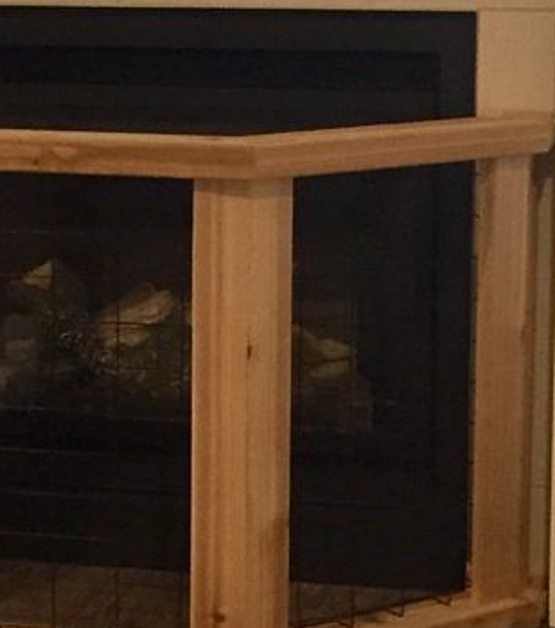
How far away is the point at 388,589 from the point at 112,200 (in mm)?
630

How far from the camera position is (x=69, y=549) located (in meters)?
2.84

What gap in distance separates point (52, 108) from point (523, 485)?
31.8 inches

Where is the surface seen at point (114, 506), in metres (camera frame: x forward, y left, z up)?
(2.80, 0.22, -0.26)

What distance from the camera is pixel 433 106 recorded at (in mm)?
2702

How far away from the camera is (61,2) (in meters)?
2.74

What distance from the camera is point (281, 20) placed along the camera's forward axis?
8.87 feet

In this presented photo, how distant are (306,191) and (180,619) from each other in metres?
0.57

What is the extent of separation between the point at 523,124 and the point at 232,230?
443 mm

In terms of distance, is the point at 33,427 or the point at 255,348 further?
the point at 33,427

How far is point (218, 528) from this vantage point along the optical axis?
2.41 meters

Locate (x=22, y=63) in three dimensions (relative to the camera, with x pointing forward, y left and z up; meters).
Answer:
(2.81, 0.35, 0.34)

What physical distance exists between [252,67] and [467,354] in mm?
474

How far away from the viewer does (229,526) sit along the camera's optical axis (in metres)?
2.40

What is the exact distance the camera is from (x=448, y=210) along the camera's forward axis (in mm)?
2696

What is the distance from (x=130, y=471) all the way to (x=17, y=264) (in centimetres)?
32

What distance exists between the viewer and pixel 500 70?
2.64 metres

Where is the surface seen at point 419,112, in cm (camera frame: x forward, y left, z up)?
(271, -19, 26)

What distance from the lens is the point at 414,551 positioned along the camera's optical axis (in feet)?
9.06

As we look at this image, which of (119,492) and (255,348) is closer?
(255,348)
